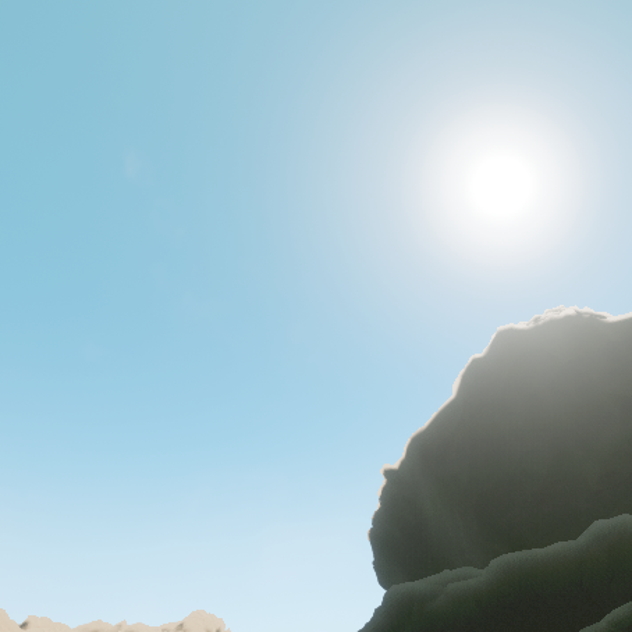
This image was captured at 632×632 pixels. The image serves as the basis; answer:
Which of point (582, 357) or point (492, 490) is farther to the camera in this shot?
point (582, 357)

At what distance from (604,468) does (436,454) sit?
13537 millimetres

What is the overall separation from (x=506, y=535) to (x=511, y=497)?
2994 millimetres

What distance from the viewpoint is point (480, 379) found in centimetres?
4310

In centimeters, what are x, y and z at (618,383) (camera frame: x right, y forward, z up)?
(2509, 3799, -597)

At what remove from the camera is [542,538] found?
32457 mm

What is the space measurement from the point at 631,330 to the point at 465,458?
17.8 meters

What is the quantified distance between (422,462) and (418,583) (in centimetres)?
2069

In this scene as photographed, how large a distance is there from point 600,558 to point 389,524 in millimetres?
31784

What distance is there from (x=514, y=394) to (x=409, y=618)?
22.5 metres

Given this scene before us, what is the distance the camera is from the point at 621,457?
3462 centimetres

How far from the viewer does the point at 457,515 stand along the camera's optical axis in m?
39.5

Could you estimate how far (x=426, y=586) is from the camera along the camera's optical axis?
24.1 m

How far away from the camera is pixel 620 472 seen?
113 feet

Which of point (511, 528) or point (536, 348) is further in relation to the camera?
point (536, 348)

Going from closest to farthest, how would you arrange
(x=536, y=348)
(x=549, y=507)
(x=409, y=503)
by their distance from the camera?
(x=549, y=507) < (x=536, y=348) < (x=409, y=503)

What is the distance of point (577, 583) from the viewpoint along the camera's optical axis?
21.6 meters

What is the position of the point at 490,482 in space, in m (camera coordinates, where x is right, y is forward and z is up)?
(14.71, 37.32, -14.38)

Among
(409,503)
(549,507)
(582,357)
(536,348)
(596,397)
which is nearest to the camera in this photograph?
(549,507)

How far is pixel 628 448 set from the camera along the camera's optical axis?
34.8 metres

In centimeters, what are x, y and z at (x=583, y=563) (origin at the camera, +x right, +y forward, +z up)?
(1341, 2199, -1258)

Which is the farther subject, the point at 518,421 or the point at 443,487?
the point at 443,487

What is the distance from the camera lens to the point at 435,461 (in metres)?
42.2
